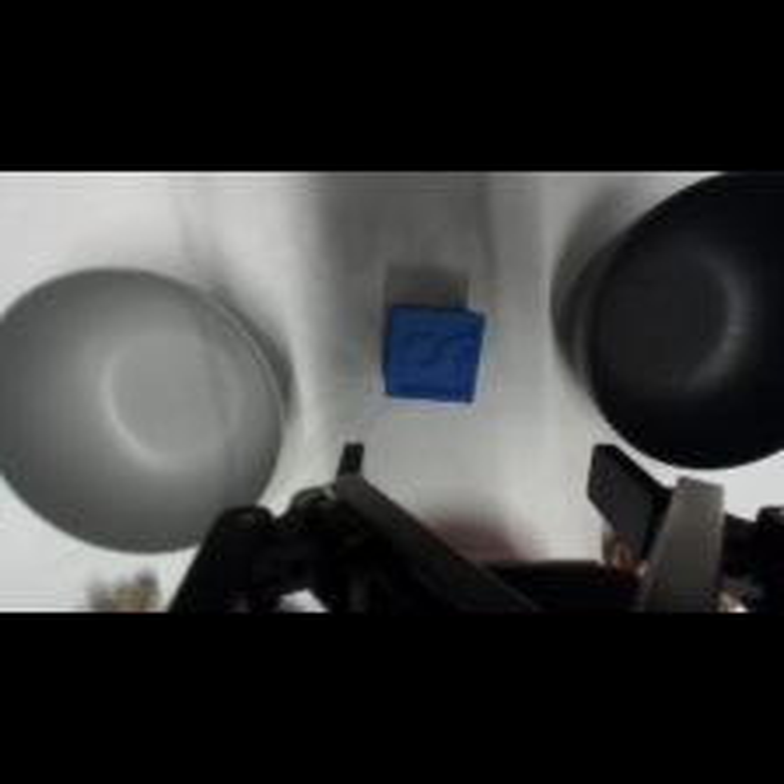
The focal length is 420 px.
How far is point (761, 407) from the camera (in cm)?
28.8
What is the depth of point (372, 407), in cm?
31.4
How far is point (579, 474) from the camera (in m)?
0.333
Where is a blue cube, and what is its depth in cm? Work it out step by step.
Location: (432, 355)
Endpoints: (390, 351), (478, 359)
Apparent size = √((478 - 390)² + (359 - 351)²) = 88 px
Physical size ≈ 5.4 cm
Depth = focal length · physical size / apparent size = 420 · 5.4 / 88 = 25.8 cm
